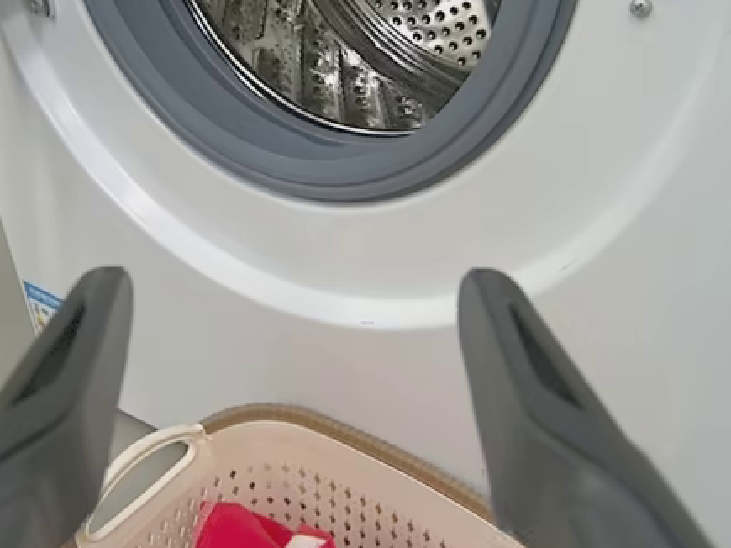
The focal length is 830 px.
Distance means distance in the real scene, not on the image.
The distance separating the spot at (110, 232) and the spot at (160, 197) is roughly 5.9 cm.
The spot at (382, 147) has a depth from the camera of 49.9 cm.
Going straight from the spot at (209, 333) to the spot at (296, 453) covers 11.2 cm.
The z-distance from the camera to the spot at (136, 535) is 56.1 cm.
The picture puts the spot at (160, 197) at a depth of 61.2 cm.
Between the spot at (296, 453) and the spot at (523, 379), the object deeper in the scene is the spot at (296, 453).
